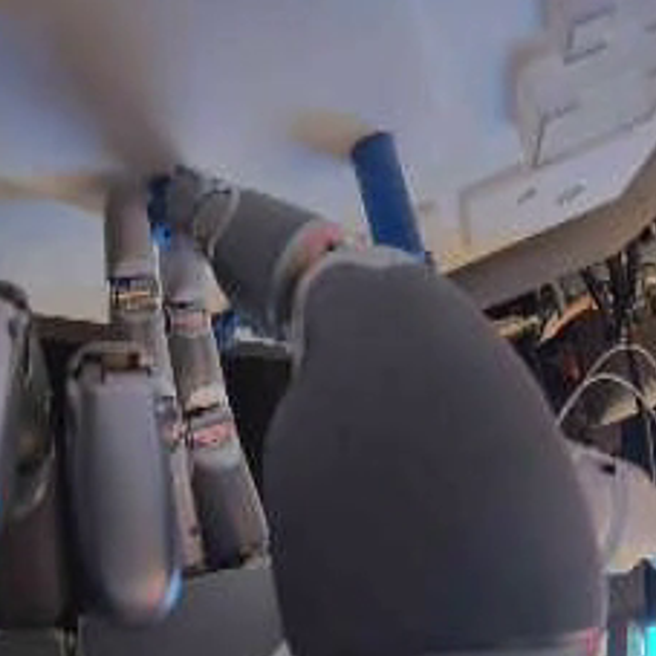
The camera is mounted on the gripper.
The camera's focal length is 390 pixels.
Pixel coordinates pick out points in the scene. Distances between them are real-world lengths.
Prompt: Based on this photo, what's the distance between the spot at (x=56, y=140) and the spot at (x=408, y=88)?
Response: 0.12 m

Prompt: Based on this photo, what's the distance between the spot at (x=486, y=232) and the spot at (x=440, y=226)?
Response: 0.06 m

Prompt: Based on this photo, what's the distance between the spot at (x=319, y=192) and the spot at (x=394, y=65)?
Response: 0.07 m

Prompt: Checking: how far is the spot at (x=394, y=65) from my camera right now?
Response: 0.12 m

